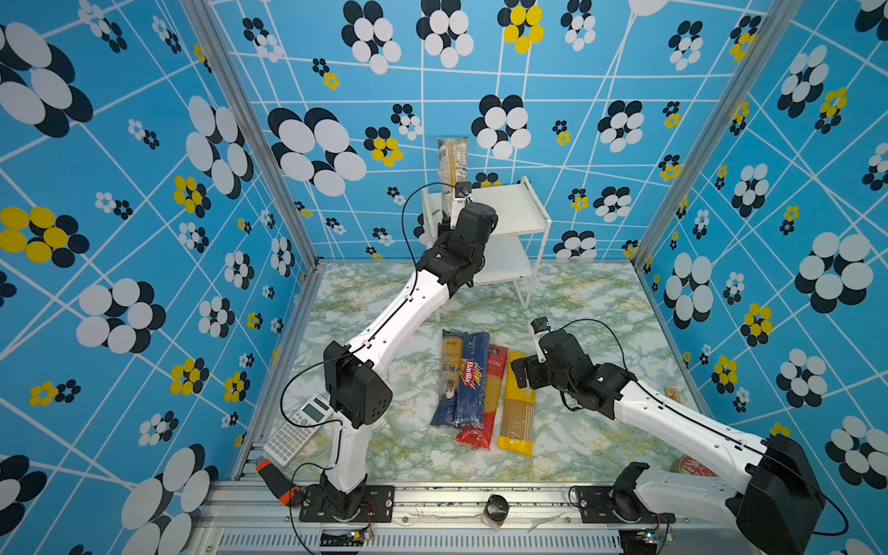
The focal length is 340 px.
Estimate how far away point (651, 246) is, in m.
1.17
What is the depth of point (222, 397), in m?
0.81
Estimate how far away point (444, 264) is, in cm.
57.2
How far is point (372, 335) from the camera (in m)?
0.51
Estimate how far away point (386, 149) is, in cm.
95.5
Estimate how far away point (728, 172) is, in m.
0.87
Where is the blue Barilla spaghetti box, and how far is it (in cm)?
(475, 348), 95.1 cm
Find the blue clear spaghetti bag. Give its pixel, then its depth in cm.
(445, 414), 84.9 cm
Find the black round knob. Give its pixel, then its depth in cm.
(496, 508), 65.5 cm
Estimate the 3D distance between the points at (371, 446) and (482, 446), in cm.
27.2
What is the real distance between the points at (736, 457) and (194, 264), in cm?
98.9
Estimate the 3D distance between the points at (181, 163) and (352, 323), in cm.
57.2
